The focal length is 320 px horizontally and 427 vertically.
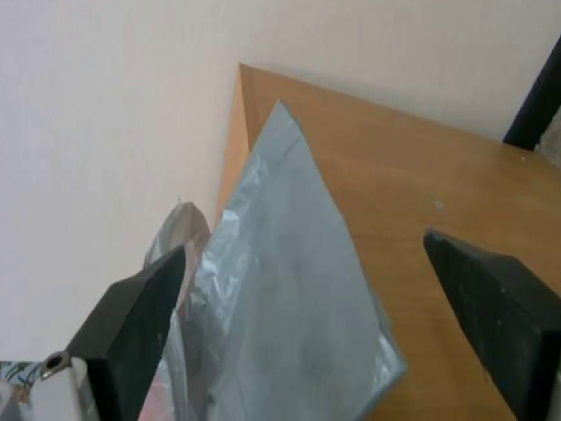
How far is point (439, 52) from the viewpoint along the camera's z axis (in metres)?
0.41

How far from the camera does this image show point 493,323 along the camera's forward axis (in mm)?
91

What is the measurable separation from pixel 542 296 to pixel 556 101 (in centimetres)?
50.6

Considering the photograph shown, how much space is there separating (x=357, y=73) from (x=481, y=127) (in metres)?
0.22

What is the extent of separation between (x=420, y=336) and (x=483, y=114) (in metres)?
0.41

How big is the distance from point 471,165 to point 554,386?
1.024 feet

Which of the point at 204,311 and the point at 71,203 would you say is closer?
the point at 204,311

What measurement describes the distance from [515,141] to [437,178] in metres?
0.28

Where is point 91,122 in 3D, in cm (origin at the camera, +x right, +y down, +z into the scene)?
(-21.5, -7.5, 36.1)

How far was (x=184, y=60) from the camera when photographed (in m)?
0.35

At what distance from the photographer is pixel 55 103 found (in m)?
0.34

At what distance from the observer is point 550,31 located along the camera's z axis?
1.390 feet

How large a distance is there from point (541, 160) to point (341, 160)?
36.6 cm

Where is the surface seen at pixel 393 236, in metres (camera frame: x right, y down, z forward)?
(0.073, 0.013, 0.208)

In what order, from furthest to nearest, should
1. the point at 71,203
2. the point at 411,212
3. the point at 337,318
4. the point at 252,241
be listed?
the point at 71,203, the point at 411,212, the point at 252,241, the point at 337,318

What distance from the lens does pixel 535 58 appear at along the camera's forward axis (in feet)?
1.43

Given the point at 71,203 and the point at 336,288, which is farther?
the point at 71,203

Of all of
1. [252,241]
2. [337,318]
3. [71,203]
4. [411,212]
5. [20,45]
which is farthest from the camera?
[71,203]

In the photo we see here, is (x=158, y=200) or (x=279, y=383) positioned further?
(x=158, y=200)

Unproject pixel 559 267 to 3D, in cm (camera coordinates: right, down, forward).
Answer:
(22.0, 3.4, 24.8)

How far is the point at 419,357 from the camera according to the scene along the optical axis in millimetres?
147

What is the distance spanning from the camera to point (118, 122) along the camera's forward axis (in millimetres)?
367

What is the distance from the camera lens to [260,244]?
0.14 metres
